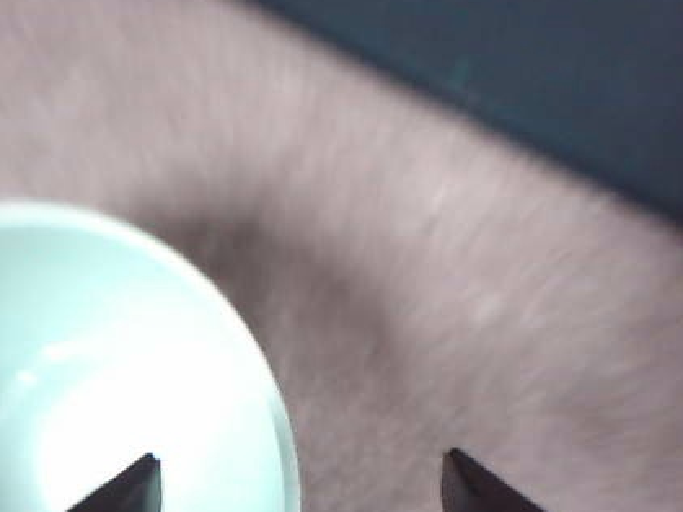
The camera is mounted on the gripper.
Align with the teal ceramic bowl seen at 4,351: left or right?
left
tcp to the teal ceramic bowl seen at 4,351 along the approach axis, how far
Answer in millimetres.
around 70 mm
